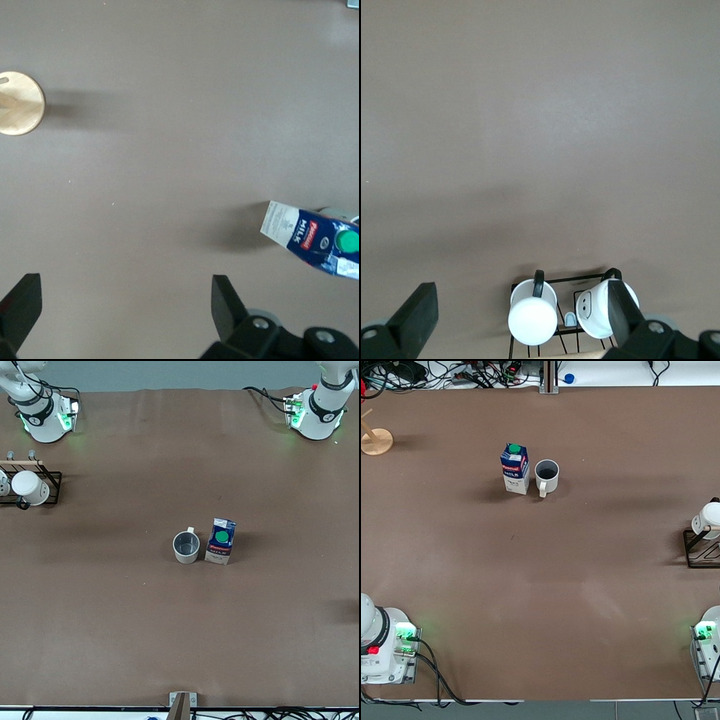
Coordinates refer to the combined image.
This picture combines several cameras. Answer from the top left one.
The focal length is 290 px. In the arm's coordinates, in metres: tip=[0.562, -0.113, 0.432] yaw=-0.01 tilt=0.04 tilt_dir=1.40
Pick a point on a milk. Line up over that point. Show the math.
Milk: pixel (315, 238)
Where the gripper would land: (138, 202)
Error right in the image ≈ 0.269 m
Error up in the image ≈ -0.041 m
Image right, in the arm's axes = (cos(yaw), sin(yaw)) = (cos(-0.01), sin(-0.01)) = (1.000, -0.010)
Image up, in the arm's axes = (-sin(yaw), cos(yaw)) = (0.010, 1.000)
Move = error right · image right + error up · image up = 0.269 · (1.000, -0.010) + (-0.041) · (0.010, 1.000) = (0.269, -0.044) m
Target = tip + move = (0.562, -0.113) + (0.269, -0.044) = (0.831, -0.157) m
Distance to move = √(0.269² + (-0.044)²) = 0.273 m
Lined up before the move (within 0.02 m)? 0.273 ≥ 0.02, so no
